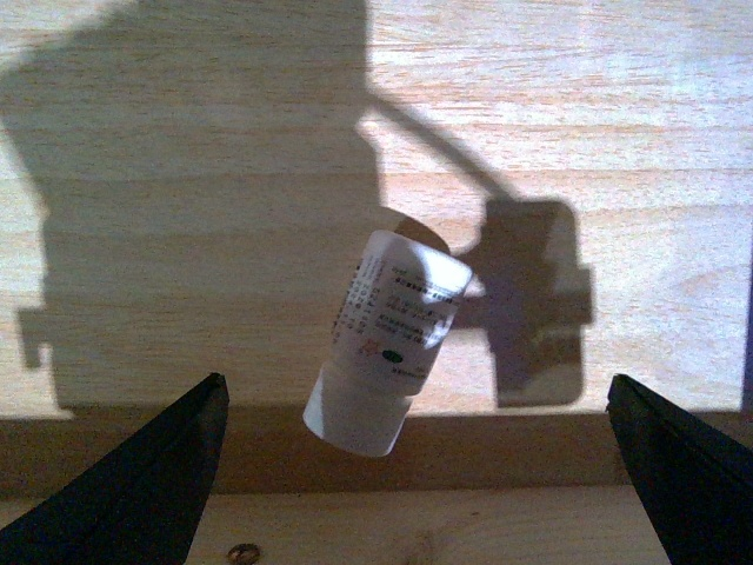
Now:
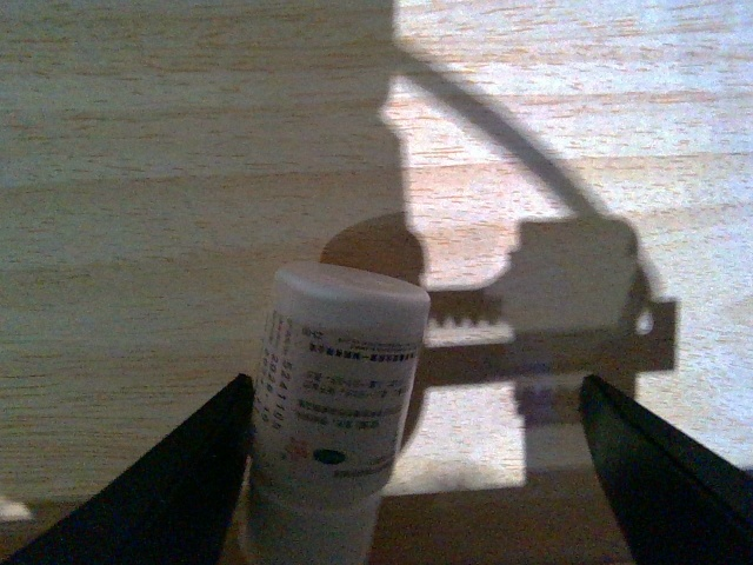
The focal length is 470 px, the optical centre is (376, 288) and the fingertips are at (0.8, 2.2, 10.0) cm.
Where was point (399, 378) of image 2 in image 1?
[446, 313]
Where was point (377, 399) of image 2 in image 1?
[430, 324]
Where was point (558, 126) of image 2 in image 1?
[548, 146]
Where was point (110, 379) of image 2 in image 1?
[222, 317]
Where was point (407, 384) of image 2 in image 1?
[449, 320]
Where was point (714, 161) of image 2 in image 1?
[663, 175]
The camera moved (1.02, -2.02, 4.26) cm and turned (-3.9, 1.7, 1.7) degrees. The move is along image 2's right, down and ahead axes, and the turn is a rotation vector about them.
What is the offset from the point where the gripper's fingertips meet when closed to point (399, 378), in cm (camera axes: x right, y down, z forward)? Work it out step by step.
In image 1: (446, 313)
Lens distortion: small
Without the rotation = (446, 313) rotated by (3.9, -1.7, -1.7) degrees = (432, 279)
Disparity in y = 279 - 378 = -99 px
Pixels from centre = 279 - 288 = -9 px
Depth = (focal length · move down - pixels from centre · move ahead) / disparity = (470 · (-2.02) - (-9) · 4.26) / (-99) = (-949.4 - (-38.34)) / (-99) = -911.06 / (-99) = 9.2 cm
Right of the camera = (x - centre x) · depth / focal length = (399 - 376) · 9.2 / 470 = 0.5 cm
Down from the camera = (y - centre y) · depth / focal length = (378 - 288) · 9.2 / 470 = 1.8 cm
From the fingertips = (right, down, depth) - fingertips = (0.5, 1.8, 9.2) - (0.8, 2.2, 10.0) = (-0.3, -0.4, -0.8) cm
Would the fingertips close on that exact spot? yes
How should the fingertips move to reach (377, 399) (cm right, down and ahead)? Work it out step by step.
In image 1: (430, 324)
Lens distortion: small
Without the rotation = (430, 324) rotated by (3.9, -1.7, -1.7) degrees = (416, 290)
Disparity in y = 290 - 399 = -109 px
Pixels from centre = 290 - 288 = 2 px
Depth = (focal length · move down - pixels from centre · move ahead) / disparity = (470 · (-2.02) - 2 · 4.26) / (-109) = (-949.4 - 8.52) / (-109) = -957.92 / (-109) = 8.8 cm
Right of the camera = (x - centre x) · depth / focal length = (377 - 376) · 8.8 / 470 = 0.0 cm
Down from the camera = (y - centre y) · depth / focal length = (399 - 288) · 8.8 / 470 = 2.1 cm
From the fingertips = (right, down, depth) - fingertips = (0.0, 2.1, 8.8) - (0.8, 2.2, 10.0) = (-0.8, -0.1, -1.2) cm
Would the fingertips close on that exact spot? yes
